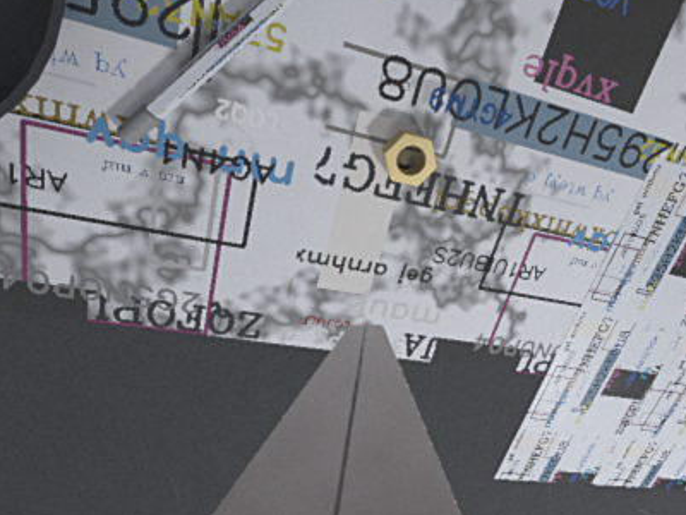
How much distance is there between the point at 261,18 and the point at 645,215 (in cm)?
19.4

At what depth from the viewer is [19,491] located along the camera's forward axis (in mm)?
242

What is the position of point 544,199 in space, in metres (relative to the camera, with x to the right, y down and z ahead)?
(0.094, -0.027, 0.192)

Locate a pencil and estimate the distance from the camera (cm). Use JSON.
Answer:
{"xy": [275, 0], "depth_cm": 14.7}

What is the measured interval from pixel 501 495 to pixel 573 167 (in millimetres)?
216

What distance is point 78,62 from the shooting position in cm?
16.0

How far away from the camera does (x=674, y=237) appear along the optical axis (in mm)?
206

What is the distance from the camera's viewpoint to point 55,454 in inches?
9.20

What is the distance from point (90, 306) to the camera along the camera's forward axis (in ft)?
0.657

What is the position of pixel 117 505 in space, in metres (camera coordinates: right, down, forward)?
(-0.115, 0.129, 0.252)

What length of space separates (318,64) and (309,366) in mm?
140

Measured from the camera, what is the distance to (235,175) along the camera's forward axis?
180mm

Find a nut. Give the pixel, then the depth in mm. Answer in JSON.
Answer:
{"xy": [422, 163], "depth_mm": 175}

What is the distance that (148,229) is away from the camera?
187mm

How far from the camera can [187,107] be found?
0.168m
